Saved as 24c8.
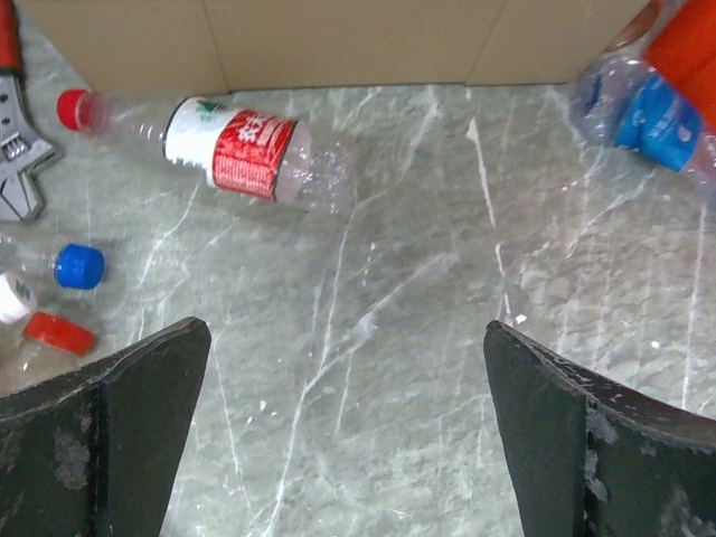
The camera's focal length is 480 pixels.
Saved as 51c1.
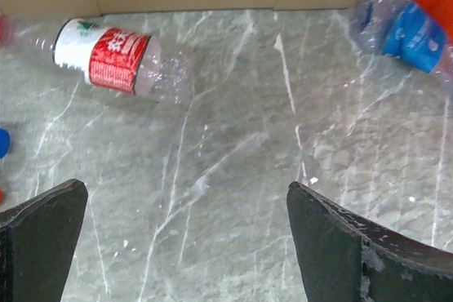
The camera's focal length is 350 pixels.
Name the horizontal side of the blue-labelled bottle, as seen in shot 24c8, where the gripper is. left
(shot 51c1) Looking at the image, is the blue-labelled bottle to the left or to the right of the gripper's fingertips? right
